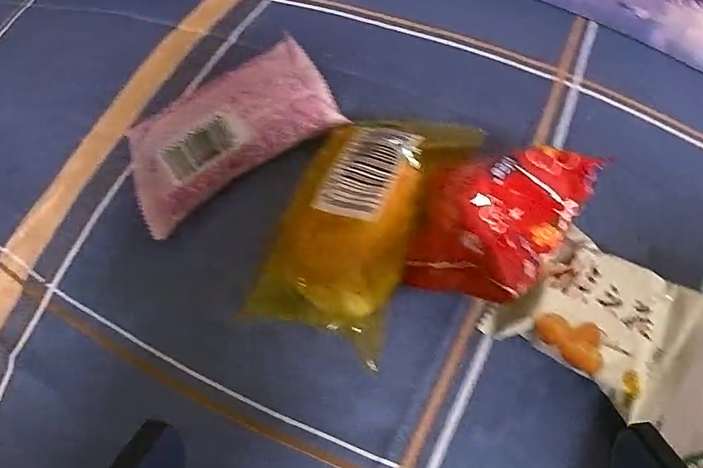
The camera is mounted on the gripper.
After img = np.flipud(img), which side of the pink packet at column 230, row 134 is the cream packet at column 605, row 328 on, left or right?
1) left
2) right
2)
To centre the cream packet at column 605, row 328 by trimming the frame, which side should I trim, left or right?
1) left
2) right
1)
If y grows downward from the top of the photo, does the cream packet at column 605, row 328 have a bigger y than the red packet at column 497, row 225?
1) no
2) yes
2)
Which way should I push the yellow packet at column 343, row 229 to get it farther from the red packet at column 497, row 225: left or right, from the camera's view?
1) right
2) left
2)
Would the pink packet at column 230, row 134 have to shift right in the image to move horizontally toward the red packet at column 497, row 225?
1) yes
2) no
1)
